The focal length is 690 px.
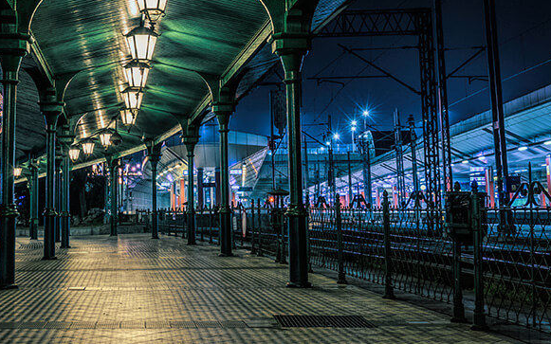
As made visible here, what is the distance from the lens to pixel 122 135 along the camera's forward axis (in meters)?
31.0

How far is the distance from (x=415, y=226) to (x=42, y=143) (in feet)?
79.0

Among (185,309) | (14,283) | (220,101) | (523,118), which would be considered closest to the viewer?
(185,309)

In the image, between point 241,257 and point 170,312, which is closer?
point 170,312

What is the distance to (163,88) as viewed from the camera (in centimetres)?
2031

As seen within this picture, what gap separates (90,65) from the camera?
1720 centimetres

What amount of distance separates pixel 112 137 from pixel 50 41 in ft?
40.8

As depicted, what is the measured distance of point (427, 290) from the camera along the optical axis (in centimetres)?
1123

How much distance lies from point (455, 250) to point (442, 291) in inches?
134

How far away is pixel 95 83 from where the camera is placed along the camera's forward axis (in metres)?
19.8

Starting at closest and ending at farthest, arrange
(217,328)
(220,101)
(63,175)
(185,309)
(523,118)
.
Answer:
(217,328) < (185,309) < (220,101) < (63,175) < (523,118)

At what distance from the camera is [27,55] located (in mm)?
13476

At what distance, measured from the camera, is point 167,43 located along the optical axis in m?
15.5

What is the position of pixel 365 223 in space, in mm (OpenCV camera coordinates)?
(1524, 871, 12609)

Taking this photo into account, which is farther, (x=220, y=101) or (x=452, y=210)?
(x=220, y=101)

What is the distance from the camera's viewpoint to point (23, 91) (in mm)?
19854

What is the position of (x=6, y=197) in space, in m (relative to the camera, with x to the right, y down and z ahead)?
(-4.14, 0.41, 10.28)

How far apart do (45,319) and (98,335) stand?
123 centimetres

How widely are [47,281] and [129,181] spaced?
5566 centimetres

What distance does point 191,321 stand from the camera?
757 centimetres

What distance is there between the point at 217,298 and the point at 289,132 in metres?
3.13

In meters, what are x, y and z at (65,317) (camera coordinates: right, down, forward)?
(-2.38, 1.65, 7.75)

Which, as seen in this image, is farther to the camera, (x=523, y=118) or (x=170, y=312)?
(x=523, y=118)
